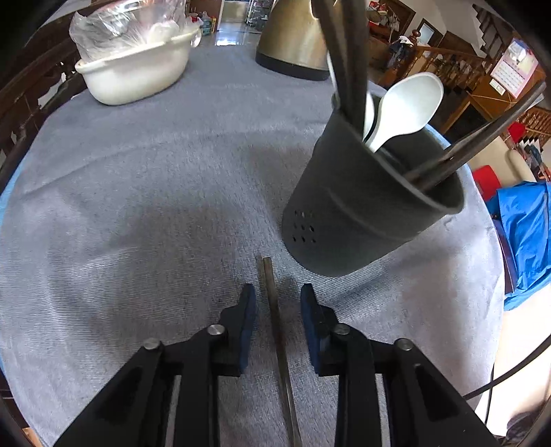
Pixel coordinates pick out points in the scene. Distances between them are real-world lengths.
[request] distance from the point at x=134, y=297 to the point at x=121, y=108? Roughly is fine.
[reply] 24 cm
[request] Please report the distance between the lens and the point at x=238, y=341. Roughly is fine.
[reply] 8 cm
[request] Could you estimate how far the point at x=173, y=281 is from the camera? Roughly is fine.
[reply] 12 cm
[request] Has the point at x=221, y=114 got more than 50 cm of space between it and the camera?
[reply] no
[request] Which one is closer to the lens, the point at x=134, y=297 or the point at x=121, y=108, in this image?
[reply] the point at x=134, y=297
